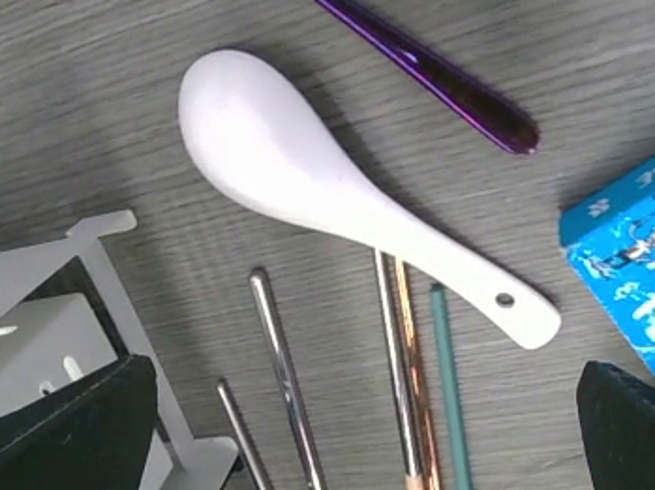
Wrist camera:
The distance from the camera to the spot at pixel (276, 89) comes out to 21 centimetres.
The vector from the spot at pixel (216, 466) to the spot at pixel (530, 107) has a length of 18 centimetres.
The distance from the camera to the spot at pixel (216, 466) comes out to 29 centimetres.
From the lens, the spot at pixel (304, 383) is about 27 centimetres away.
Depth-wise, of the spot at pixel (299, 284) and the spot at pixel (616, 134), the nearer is the spot at pixel (616, 134).
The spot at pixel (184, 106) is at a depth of 23 centimetres.
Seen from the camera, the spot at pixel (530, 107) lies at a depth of 21 centimetres.
